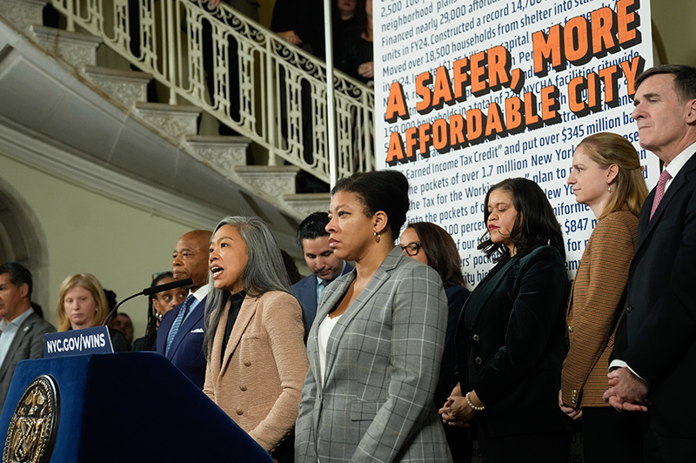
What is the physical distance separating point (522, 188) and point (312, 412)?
1075 millimetres

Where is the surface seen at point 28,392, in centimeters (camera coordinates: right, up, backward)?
(-59, -30, -149)

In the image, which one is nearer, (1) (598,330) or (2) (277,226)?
(1) (598,330)

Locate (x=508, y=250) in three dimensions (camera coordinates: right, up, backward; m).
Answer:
(0.54, -0.06, -2.74)

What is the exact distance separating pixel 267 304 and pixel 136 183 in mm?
4316

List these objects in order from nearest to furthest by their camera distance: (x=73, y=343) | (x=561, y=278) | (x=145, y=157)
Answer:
(x=73, y=343) < (x=561, y=278) < (x=145, y=157)

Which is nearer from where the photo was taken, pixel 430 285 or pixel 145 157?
pixel 430 285

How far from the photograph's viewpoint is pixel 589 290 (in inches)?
90.3

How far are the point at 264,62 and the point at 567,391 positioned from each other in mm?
5825

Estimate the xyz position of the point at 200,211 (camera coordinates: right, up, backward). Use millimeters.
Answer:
(-1210, 161, -6645)

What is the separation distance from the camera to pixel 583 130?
297 cm

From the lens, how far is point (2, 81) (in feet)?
18.8

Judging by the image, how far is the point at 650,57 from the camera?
2.79 metres

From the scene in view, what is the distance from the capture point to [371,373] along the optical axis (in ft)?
6.61

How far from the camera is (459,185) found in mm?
3424

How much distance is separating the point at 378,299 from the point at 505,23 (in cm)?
171

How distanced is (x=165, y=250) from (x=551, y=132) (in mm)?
4257

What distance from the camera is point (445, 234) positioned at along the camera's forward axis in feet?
10.1

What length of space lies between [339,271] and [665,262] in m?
1.88

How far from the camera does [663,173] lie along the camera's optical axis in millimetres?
2080

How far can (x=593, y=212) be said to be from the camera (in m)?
2.65

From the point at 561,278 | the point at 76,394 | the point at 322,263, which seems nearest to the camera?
the point at 76,394

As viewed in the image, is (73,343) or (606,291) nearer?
(73,343)
